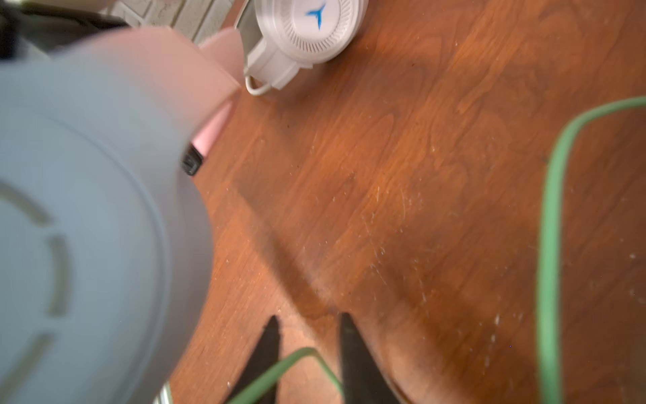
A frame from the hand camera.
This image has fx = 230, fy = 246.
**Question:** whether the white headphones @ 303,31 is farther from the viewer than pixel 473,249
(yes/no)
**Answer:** Yes

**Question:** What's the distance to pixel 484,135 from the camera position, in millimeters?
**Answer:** Around 135 millimeters

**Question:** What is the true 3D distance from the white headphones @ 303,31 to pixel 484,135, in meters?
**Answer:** Around 0.158 meters

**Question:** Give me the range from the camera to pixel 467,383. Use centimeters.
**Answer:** Around 11.0 centimeters

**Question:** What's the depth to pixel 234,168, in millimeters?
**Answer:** Around 301 millimeters

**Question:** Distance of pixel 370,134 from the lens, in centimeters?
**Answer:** Around 18.5 centimeters

